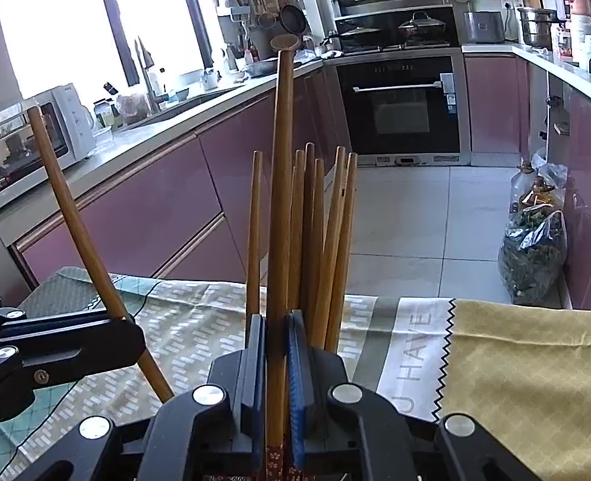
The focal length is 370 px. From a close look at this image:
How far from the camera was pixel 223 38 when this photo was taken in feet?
6.92

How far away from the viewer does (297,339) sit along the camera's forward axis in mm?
104

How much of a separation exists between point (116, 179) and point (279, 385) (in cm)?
93.0

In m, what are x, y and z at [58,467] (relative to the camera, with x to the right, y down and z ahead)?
(-0.046, 0.045, 0.050)

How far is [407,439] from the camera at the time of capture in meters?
0.07

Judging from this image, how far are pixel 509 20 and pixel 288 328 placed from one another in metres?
2.64

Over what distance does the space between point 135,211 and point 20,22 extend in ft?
3.66

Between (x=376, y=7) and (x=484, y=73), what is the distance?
0.97m

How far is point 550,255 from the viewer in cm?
102.0

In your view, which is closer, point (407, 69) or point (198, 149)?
point (198, 149)

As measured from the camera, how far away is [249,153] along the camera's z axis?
150.4 cm

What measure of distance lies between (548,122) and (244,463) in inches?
69.27

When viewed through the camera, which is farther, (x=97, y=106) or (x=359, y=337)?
(x=97, y=106)

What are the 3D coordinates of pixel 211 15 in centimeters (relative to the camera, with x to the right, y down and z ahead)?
(-53.5, -149.3, 204.7)

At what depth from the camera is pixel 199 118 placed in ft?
3.90

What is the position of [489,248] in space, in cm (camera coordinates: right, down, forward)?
(87.5, 3.7, 148.3)

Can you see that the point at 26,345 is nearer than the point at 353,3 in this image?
Yes

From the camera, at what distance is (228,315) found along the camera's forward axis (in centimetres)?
37.1

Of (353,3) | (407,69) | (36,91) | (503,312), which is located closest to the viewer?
(503,312)

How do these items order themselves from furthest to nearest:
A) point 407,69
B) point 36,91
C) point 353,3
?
1. point 353,3
2. point 407,69
3. point 36,91

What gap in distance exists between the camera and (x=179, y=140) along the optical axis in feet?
3.65

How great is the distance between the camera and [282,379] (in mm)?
121

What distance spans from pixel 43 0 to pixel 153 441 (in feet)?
6.19
